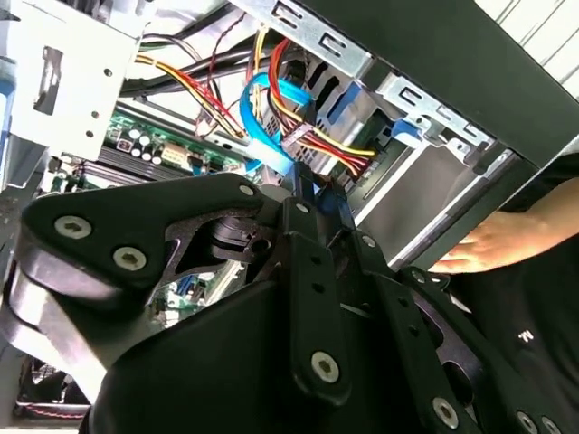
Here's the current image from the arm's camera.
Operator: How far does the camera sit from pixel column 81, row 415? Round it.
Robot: 31 cm
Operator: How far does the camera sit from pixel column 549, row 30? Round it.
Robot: 34 cm
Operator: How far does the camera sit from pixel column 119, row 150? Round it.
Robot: 31 cm
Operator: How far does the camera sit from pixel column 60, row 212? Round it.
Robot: 7 cm
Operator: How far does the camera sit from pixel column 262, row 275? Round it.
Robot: 11 cm
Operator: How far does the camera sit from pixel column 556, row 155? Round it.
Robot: 20 cm
